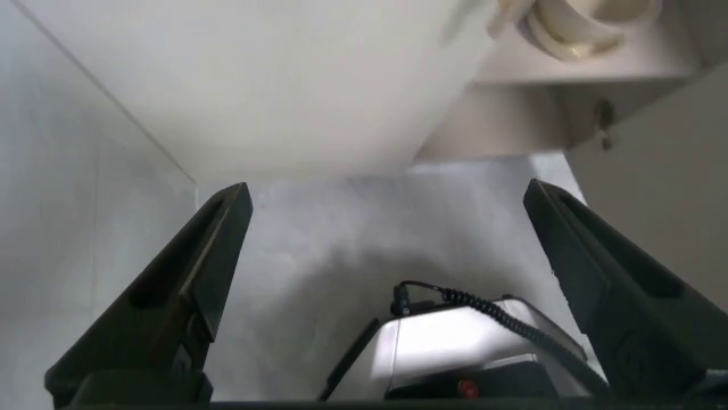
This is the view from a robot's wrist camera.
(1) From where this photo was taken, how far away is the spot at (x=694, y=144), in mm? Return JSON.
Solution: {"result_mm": 571}
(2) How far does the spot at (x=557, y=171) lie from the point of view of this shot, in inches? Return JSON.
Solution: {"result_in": 37.9}
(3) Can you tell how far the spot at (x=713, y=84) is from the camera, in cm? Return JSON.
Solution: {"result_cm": 52.8}
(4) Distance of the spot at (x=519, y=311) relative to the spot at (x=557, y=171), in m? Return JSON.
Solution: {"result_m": 0.524}
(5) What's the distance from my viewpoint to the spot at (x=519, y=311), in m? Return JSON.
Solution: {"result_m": 0.594}
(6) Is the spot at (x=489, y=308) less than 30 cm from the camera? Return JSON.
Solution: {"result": false}
